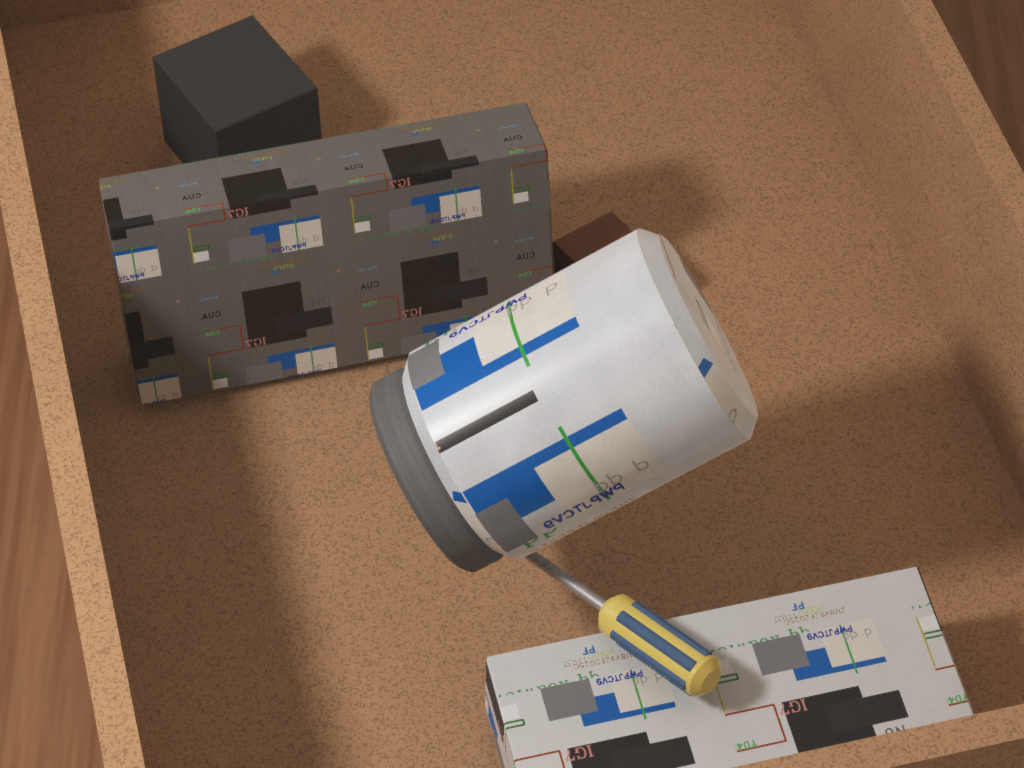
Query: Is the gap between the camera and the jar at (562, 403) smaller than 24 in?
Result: No.
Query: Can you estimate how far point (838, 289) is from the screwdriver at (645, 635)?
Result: Roughly 10.5 in.
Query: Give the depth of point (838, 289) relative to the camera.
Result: Roughly 49.4 in.
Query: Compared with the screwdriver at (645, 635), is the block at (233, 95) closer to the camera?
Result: No.
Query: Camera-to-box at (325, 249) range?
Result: Roughly 46.5 in.
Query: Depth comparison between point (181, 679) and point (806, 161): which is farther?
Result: Point (806, 161).
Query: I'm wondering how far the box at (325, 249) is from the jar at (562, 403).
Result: Roughly 7.8 in.
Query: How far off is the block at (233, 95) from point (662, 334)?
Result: Roughly 13.0 in.
